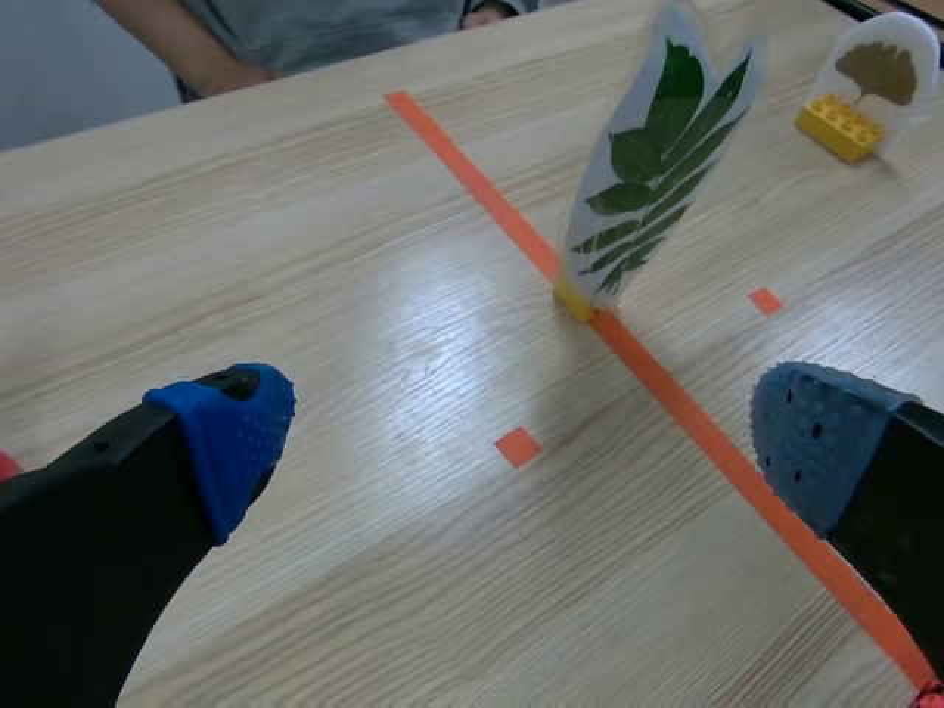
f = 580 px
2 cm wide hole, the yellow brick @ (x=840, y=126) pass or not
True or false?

False

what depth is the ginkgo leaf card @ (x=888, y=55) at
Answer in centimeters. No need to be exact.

45 cm

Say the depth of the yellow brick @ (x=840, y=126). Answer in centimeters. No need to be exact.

48 cm

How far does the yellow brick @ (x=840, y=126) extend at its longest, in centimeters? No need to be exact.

7 cm

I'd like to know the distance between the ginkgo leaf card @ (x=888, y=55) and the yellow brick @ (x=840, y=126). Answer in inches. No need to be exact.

2 in

